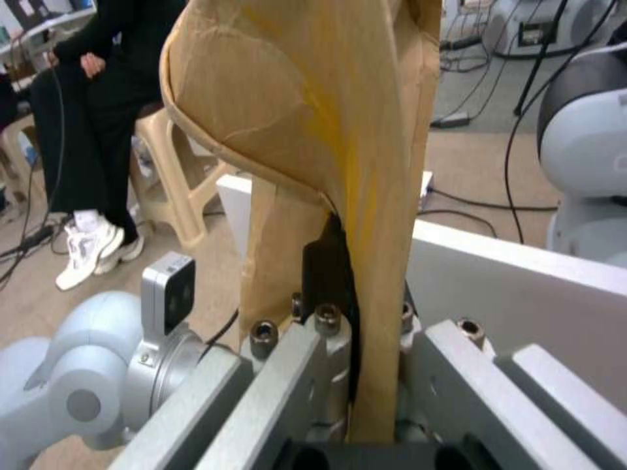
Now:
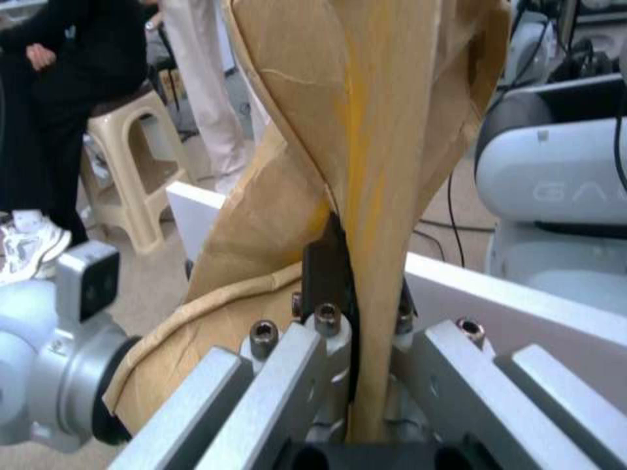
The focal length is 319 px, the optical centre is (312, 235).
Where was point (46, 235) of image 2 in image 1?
[103, 233]
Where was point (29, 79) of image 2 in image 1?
[83, 87]
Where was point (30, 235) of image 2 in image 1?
[89, 234]
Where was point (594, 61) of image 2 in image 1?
out of view
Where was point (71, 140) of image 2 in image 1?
[121, 141]
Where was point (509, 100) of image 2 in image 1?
[578, 65]
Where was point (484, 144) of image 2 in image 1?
[550, 116]
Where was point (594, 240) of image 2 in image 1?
out of view
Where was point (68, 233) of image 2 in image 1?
[121, 230]
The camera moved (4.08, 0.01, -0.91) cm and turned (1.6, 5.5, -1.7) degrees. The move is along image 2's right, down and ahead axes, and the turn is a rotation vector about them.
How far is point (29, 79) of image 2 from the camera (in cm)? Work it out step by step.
In image 1: (83, 87)
Lens distortion: small, but non-square pixels can throw off triangulation
Estimated depth ≈ 102.0 cm
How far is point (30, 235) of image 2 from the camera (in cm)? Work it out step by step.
In image 1: (89, 234)
Lens distortion: small
With the camera's turn undone = (89, 234) rotated by (-1.6, -5.5, 1.7) degrees = (40, 236)
Parallax in x = 40 − 30 = 10 px
Pixels from centre = 40 − 312 = -272 px
Depth = (focal length × move right − pixels from centre × move ahead) / parallax = (319 × 4.08 − (-272) × (-0.91)) / 10 = (1301.52 − 247.52) / 10 = 1054 / 10 = 105.4 cm
